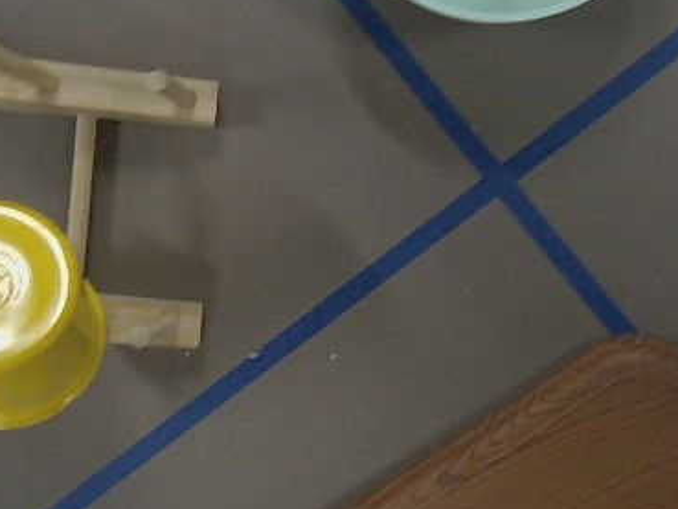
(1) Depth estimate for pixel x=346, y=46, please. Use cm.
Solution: 38.1 centimeters
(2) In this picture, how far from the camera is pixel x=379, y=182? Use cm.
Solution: 38.2 centimeters
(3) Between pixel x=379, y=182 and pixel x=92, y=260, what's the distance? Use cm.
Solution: 13.8 centimeters
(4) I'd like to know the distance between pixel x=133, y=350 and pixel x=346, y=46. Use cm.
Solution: 17.0 centimeters
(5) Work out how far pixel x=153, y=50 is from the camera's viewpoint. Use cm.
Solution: 38.9 centimeters
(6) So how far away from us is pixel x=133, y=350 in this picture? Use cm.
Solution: 39.5 centimeters
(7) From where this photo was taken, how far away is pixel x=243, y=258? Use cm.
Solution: 38.9 centimeters
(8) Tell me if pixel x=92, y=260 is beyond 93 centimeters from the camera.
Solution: no
